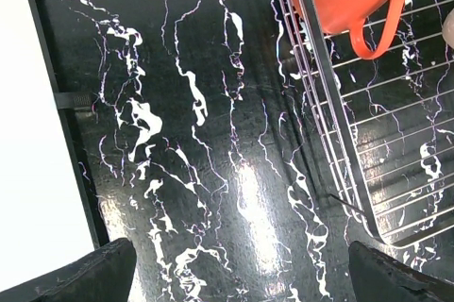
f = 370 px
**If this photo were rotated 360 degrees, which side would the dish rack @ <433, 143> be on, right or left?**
right

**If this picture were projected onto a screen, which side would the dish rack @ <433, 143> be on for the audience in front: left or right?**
right

